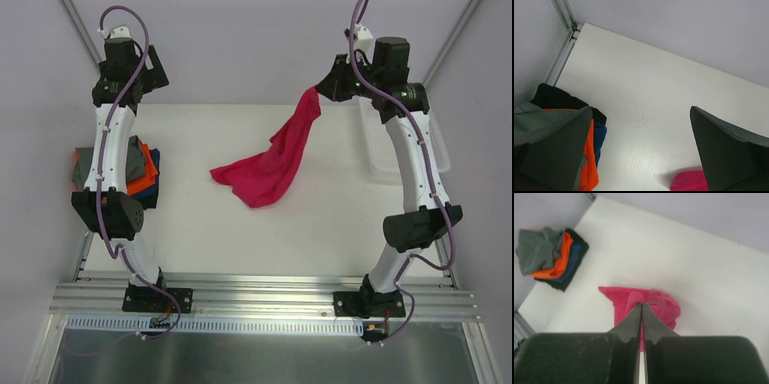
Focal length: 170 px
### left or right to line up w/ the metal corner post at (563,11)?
Looks like left.

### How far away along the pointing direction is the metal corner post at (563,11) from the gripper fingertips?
14.7 in forward.

